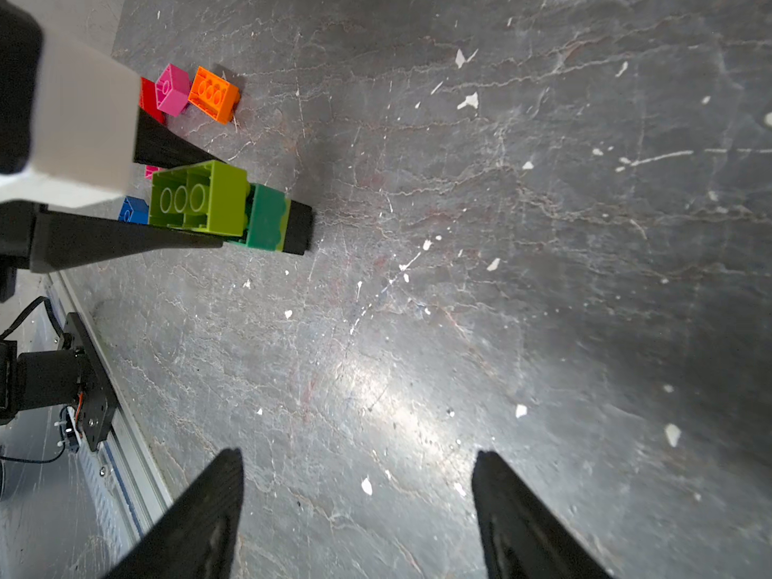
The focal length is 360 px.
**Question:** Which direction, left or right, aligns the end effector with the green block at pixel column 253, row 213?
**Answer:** Left.

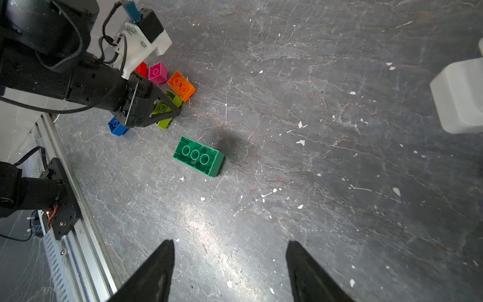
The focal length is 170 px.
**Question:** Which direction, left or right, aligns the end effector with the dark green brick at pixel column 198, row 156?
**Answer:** Left.

